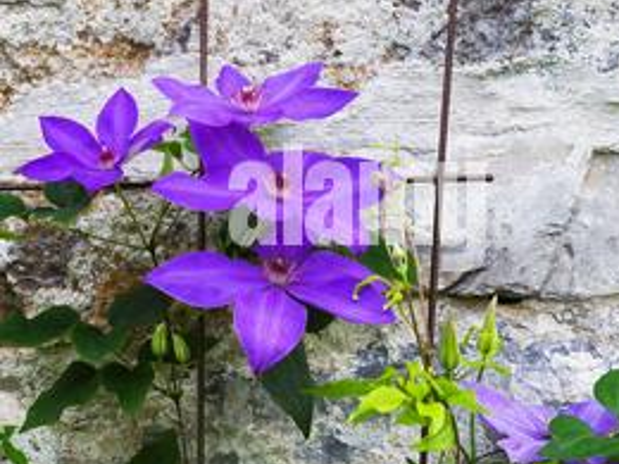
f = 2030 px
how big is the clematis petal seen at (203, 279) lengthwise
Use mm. 64 millimeters
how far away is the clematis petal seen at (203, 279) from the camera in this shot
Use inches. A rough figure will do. 45 inches
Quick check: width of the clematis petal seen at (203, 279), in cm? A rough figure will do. 3 centimeters
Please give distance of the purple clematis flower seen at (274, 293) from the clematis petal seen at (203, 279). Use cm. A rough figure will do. 4 centimeters
